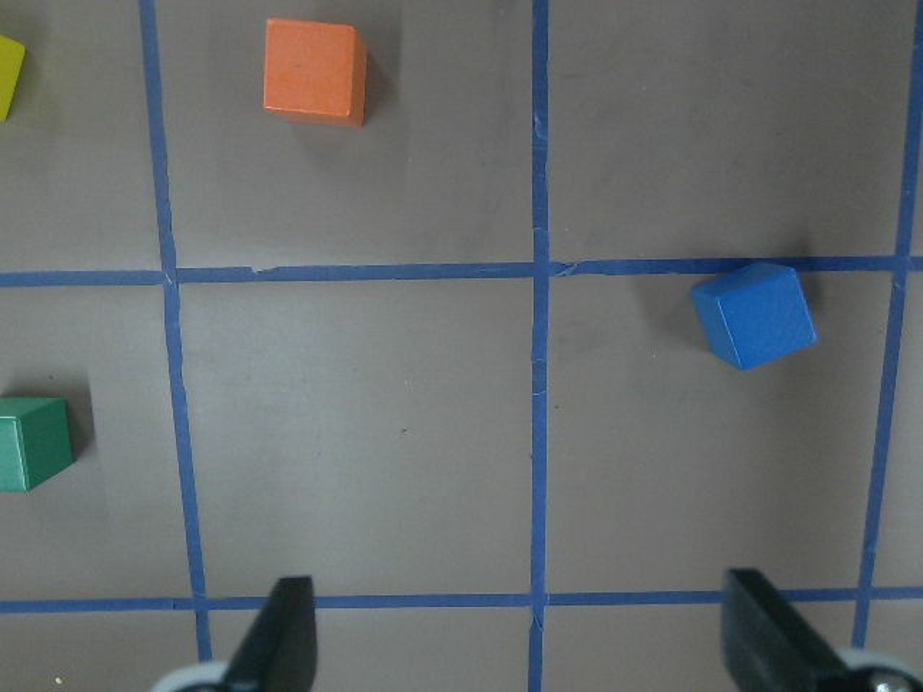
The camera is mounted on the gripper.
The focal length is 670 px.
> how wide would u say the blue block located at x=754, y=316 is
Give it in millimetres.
I'd say 62 mm.
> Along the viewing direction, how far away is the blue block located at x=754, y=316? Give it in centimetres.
About 39.4 cm.
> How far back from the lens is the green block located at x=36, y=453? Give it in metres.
It's roughly 0.424 m from the lens.
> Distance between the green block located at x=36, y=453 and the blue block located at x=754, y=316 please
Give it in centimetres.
Approximately 45.4 cm.
